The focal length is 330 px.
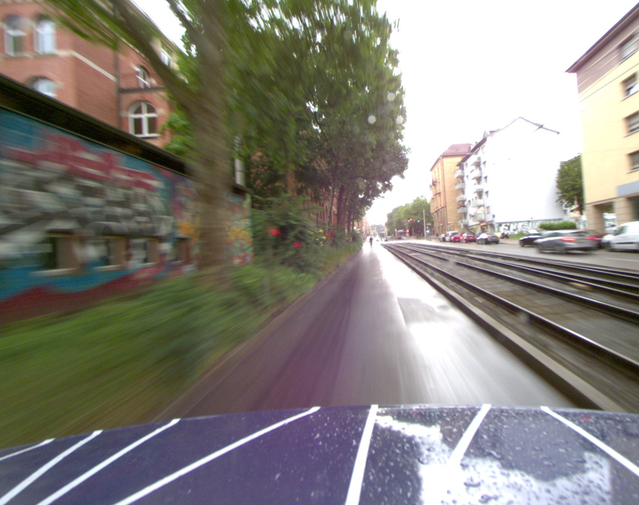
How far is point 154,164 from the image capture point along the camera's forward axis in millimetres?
13172

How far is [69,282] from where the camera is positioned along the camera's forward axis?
8.20 meters

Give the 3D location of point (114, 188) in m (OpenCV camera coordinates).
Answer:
(-5.10, -1.66, 9.52)

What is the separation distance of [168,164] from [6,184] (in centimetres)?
610

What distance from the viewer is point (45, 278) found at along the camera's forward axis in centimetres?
800

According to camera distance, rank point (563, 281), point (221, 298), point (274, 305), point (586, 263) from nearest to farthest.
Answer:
point (221, 298) < point (274, 305) < point (563, 281) < point (586, 263)

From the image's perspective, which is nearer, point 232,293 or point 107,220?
point 232,293

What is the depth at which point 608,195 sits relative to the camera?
2318 centimetres

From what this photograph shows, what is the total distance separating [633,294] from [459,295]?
384 cm

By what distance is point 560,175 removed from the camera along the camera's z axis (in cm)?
4729

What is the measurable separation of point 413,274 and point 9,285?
10852 mm

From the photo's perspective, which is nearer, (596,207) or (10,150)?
(10,150)

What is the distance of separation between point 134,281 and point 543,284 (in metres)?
11.4

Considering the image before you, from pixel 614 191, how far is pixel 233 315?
3040 cm

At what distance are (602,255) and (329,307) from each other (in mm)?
15885

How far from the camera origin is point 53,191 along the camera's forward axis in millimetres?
7920

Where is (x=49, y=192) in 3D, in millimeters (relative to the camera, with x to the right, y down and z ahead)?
(-5378, -1254, 7835)

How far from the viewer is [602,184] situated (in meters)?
23.7

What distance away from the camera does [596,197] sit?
2465cm

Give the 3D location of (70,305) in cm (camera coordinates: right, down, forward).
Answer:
(-518, 110, 822)

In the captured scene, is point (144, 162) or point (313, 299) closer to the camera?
point (313, 299)

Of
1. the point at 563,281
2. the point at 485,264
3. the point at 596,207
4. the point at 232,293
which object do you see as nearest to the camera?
the point at 232,293

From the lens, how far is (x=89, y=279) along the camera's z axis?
342 inches
